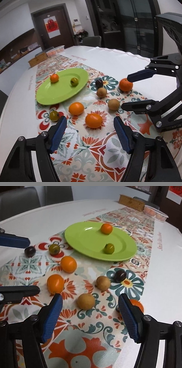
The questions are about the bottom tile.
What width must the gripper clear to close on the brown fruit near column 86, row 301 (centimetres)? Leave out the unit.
3.1

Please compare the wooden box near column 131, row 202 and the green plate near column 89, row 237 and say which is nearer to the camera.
green plate

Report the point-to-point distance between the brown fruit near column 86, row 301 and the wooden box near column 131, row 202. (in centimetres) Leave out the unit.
111.2

